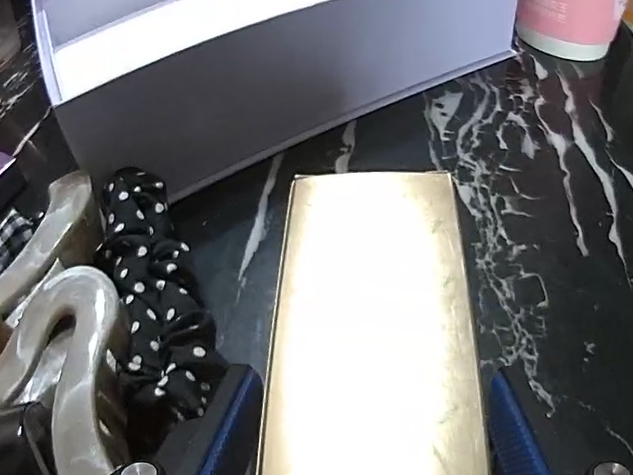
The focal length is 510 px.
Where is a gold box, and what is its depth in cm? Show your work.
Location: (374, 379)
Endpoints: (267, 371), (479, 371)
Size in pixels = 479 - 267 = 212 px
True size ≈ 4.2 cm
Depth = focal length · true size / size in pixels = 510 · 4.2 / 212 = 10.1 cm
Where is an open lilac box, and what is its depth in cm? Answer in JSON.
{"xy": [255, 43], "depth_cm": 16.2}
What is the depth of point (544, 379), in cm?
13.5
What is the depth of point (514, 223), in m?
0.174
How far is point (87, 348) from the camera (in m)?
0.103
